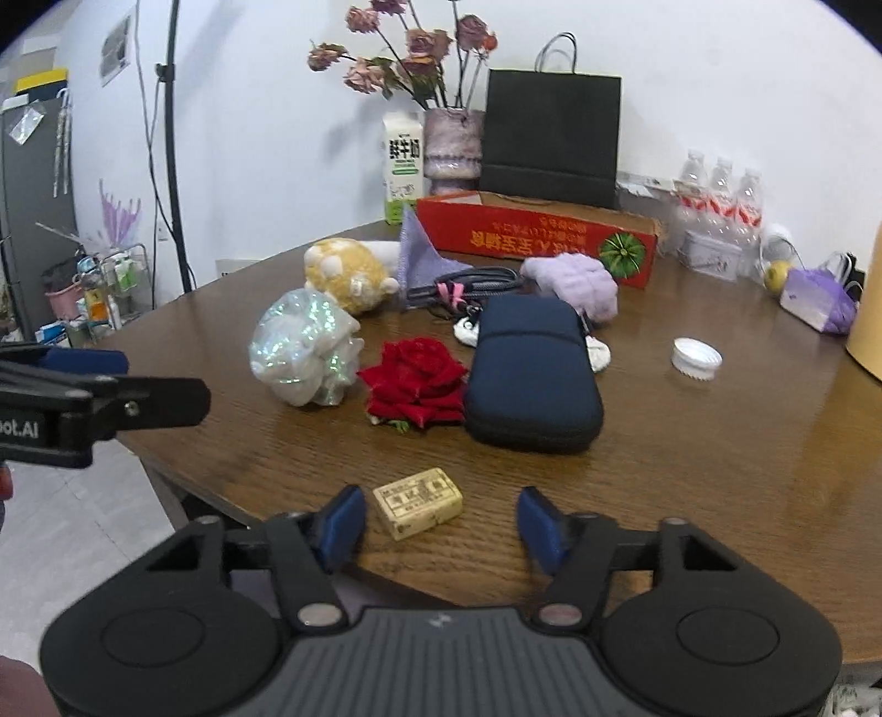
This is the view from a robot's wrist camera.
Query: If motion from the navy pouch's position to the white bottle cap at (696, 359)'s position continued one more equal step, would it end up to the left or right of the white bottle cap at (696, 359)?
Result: Right
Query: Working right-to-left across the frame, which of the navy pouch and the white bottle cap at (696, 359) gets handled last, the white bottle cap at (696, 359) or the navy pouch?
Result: The navy pouch
